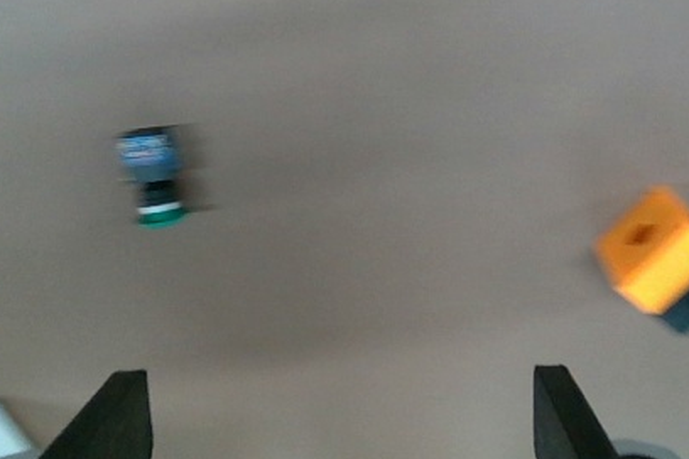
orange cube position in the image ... (664,252)
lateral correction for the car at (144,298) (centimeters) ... no car in view
